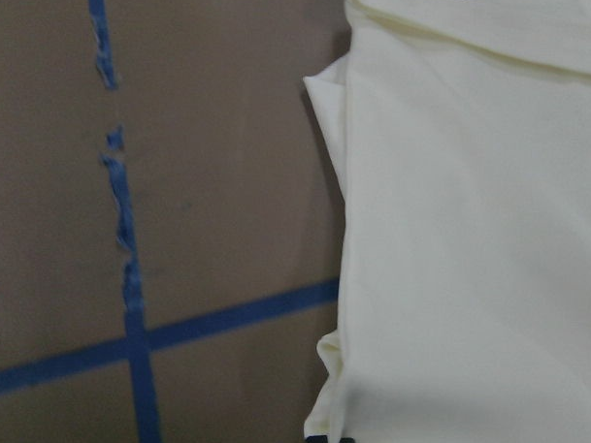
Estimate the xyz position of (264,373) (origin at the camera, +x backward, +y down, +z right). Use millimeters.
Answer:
(-199, 67, -14)

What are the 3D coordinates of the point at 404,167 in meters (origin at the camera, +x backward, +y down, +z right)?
(-0.232, -0.028, 0.056)

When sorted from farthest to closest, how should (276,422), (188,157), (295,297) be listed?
(188,157), (295,297), (276,422)

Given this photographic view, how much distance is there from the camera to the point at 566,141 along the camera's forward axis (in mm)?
242

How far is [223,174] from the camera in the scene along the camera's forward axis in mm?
242

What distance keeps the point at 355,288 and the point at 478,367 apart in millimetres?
60

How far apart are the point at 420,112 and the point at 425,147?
22mm

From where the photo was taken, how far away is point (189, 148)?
0.819 ft

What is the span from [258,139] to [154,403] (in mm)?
142

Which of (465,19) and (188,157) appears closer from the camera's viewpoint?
(188,157)

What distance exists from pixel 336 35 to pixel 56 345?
232 millimetres

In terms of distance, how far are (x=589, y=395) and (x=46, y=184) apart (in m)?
0.28

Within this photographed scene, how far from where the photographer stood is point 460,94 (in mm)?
255

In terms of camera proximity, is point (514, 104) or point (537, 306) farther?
point (514, 104)

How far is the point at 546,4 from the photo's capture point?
0.28 m

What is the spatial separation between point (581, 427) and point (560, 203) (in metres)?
0.10

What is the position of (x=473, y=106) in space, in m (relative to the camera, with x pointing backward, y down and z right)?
(-0.251, -0.064, 0.099)

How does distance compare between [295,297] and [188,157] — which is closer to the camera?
[295,297]

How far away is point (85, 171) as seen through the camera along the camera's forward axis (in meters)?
0.25

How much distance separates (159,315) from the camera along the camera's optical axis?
21.1 centimetres

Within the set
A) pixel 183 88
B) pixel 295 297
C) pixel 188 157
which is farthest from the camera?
pixel 183 88

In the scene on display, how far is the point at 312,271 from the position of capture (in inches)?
8.54

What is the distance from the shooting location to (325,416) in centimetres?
17.6
